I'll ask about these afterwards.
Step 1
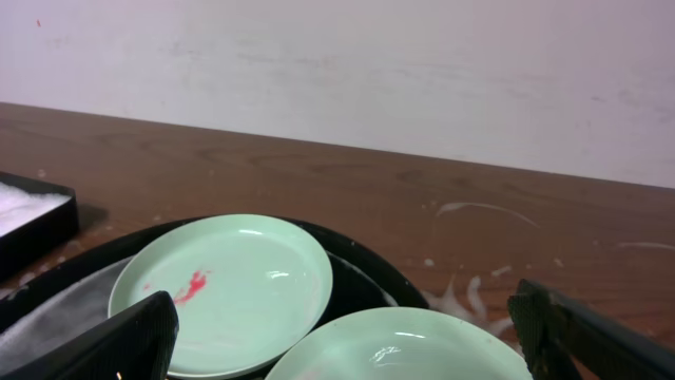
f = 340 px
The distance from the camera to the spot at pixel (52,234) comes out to 13.7 inches.
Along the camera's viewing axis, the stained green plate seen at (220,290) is 12.1 inches out.
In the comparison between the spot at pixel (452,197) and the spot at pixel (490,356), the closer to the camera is the spot at pixel (490,356).
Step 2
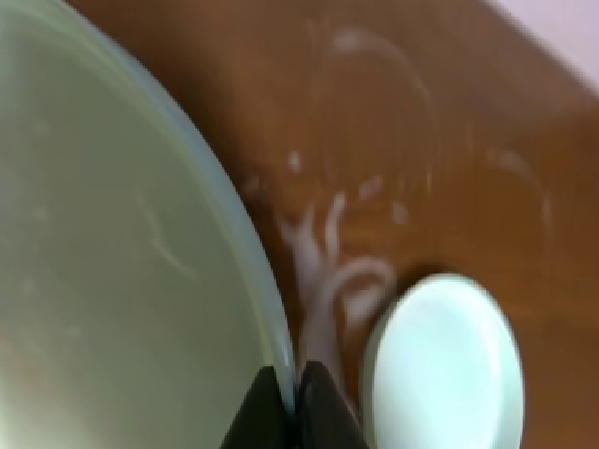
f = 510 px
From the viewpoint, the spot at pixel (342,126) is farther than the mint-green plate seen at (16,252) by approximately 11.8 inches.
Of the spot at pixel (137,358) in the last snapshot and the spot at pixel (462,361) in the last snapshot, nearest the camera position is the spot at pixel (137,358) in the last snapshot.
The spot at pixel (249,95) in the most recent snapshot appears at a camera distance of 14.3 inches.
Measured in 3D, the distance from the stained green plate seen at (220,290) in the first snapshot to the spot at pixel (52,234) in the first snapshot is 7.8 inches.
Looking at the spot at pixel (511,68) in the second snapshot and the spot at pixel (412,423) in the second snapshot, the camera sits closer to the spot at pixel (412,423) in the second snapshot.
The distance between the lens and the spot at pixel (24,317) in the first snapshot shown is 10.7 inches.
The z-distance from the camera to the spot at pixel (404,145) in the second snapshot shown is 17.9 inches.
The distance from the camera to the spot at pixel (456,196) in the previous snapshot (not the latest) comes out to 19.7 inches.
